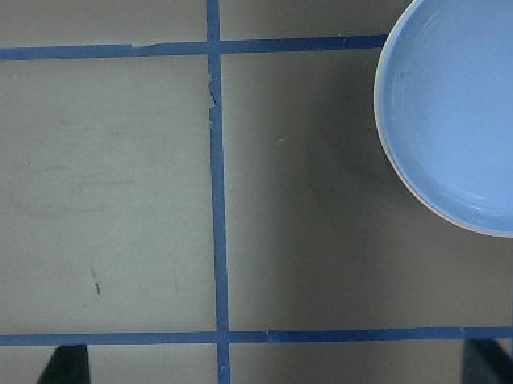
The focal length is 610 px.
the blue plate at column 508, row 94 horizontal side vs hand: right
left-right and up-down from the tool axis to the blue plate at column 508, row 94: right 20.1 cm, up 5.5 cm
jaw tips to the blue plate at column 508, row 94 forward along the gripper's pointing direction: 31.5 cm
